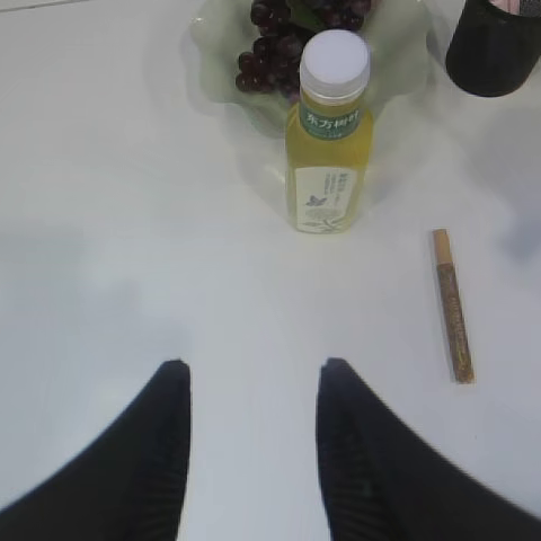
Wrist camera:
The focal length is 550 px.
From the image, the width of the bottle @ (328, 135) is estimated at 2.3 inches.
